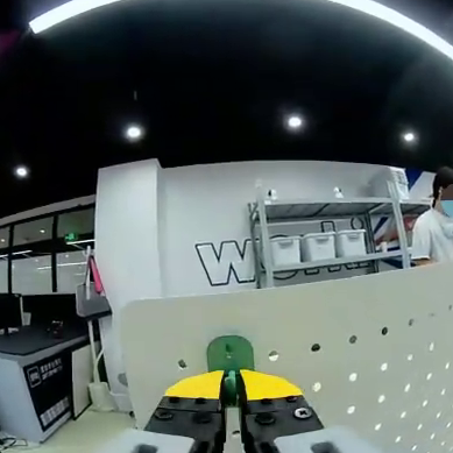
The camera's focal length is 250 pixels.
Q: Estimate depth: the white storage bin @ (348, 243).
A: 2058 millimetres
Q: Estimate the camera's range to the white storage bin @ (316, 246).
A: 2070 millimetres
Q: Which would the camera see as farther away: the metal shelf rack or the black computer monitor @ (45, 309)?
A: The black computer monitor
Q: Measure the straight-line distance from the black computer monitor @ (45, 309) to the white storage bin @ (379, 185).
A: 4531 millimetres
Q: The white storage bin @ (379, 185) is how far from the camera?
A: 2478 millimetres
